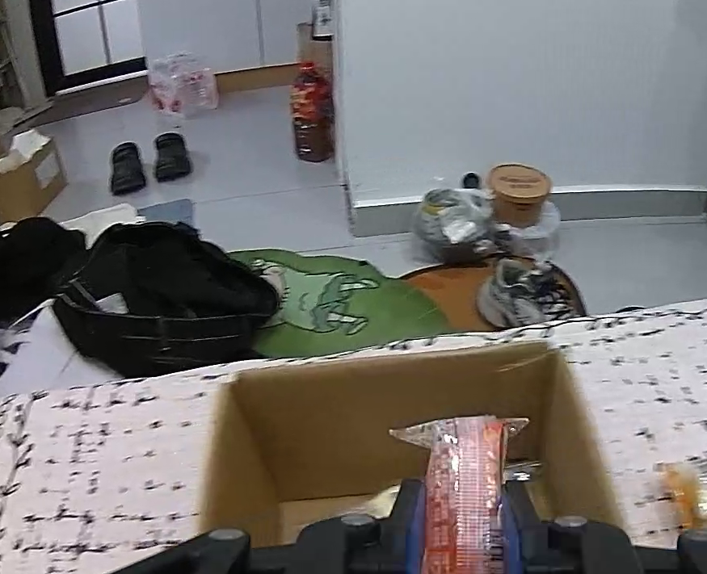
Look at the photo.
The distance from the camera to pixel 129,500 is one foot.
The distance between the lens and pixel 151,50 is seven feet.
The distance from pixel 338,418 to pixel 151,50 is eight feet.
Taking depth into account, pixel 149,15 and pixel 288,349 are six feet apart.
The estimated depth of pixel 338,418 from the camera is one foot.
